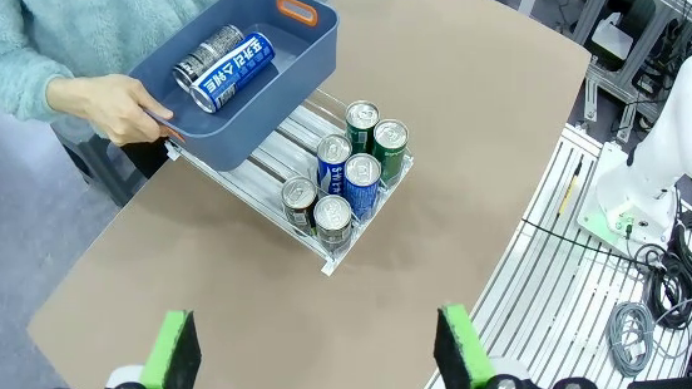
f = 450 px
Could you tell me how long the blue can seen at (242,64) is in the real world?
1. 9.0 cm
2. 21.5 cm
3. 13.9 cm
4. 33.2 cm
3.
What's the distance from my viewpoint to the dark can seen at (334,152)?
1. 117.7 cm
2. 35.1 cm
3. 64.3 cm
4. 19.2 cm
3.
Does the width of the blue bin seen at (300,26) exceed 60 cm?
1. No
2. Yes
1.
